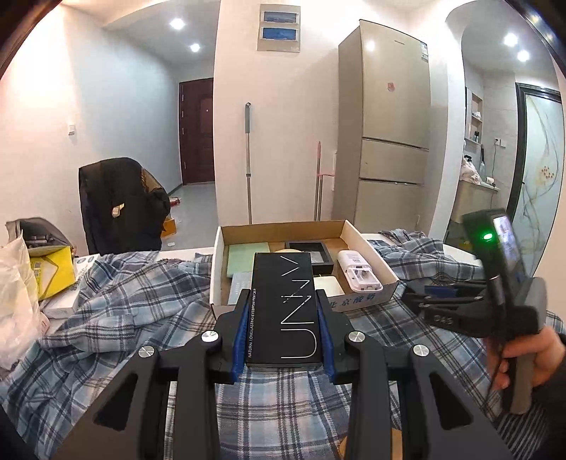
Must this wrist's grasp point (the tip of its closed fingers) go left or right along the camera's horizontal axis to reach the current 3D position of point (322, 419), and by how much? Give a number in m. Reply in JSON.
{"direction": "right", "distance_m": 0.034}

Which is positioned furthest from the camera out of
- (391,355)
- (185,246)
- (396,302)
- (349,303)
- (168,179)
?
(168,179)

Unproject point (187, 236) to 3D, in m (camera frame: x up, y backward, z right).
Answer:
(0.024, -2.028, -0.952)

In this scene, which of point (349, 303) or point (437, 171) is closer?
point (349, 303)

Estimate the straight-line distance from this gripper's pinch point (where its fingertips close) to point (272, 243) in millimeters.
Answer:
264

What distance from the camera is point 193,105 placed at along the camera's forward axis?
3293mm

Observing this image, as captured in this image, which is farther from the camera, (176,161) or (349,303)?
(176,161)

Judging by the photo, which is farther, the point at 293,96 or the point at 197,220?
the point at 197,220

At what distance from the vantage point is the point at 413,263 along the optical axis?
31.4cm

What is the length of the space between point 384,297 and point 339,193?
140.4 centimetres

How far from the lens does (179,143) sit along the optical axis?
3600 mm

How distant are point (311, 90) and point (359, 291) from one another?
1606mm

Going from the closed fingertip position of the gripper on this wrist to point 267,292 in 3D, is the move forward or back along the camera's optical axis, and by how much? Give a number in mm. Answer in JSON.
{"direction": "back", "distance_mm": 21}

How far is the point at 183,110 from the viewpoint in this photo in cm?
331.1

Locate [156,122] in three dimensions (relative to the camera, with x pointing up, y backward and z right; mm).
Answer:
(1783, -2564, -1929)

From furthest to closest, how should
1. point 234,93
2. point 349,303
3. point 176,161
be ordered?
point 176,161, point 234,93, point 349,303

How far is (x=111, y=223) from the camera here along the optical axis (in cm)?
105.0

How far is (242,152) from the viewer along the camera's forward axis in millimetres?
1505

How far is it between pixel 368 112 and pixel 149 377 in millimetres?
1342

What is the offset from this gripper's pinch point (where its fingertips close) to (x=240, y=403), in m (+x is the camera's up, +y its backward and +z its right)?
(-0.113, -0.021, -0.038)

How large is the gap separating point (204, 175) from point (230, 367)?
434.5 centimetres

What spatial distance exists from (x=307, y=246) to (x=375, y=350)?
0.996ft

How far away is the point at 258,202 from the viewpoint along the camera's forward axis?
1.68 m

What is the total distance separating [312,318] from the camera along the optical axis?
0.321 feet

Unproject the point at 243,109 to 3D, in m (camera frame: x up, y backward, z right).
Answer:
(0.939, -1.362, -0.287)

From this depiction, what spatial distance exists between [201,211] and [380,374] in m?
2.85

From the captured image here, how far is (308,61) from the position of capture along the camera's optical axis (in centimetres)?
121.9
